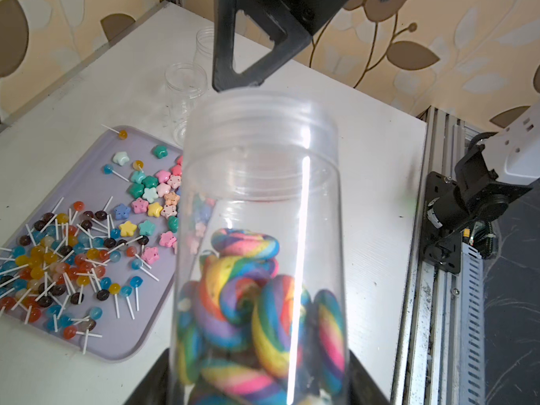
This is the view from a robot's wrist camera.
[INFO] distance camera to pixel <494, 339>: 0.422 meters.
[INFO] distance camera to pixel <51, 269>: 0.328 meters.
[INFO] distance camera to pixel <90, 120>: 0.464 meters.
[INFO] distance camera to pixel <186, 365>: 0.070 meters.
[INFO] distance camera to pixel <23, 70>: 0.451 meters.
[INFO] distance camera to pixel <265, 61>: 0.163 meters.
